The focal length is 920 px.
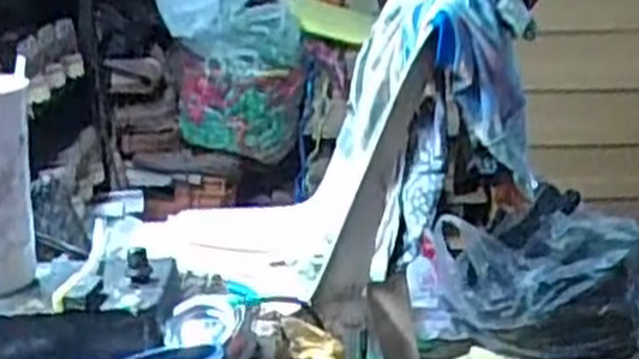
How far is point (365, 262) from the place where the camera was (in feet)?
3.690

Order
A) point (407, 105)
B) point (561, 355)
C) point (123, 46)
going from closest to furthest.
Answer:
point (407, 105)
point (561, 355)
point (123, 46)

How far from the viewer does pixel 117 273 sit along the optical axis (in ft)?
2.009

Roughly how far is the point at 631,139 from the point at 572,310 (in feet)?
1.600

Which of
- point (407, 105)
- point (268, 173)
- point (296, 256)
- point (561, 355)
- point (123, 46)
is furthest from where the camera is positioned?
point (268, 173)

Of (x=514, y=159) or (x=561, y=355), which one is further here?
(x=561, y=355)

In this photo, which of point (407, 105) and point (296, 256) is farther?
point (296, 256)

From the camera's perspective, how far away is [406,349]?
114.9 cm

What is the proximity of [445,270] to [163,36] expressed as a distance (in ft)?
2.428

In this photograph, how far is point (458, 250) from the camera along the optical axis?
72.17 inches

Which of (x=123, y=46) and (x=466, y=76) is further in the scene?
(x=123, y=46)

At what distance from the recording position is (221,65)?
1916 mm

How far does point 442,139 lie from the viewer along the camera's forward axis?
1.063 meters

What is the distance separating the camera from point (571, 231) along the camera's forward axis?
177.5cm

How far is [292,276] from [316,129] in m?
0.743

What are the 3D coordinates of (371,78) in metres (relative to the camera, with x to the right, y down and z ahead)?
(0.063, -0.122, 1.114)

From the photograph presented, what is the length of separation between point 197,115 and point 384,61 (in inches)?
34.20

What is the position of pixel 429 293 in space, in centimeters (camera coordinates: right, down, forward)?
(21.3, 22.2, 178.8)

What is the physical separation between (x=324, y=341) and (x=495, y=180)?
0.508 m

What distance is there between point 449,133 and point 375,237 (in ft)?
0.514

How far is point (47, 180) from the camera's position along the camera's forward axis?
1.406 m

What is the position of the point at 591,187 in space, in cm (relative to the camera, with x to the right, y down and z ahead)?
(57.3, 1.8, 195.9)

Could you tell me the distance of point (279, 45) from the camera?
6.419 ft
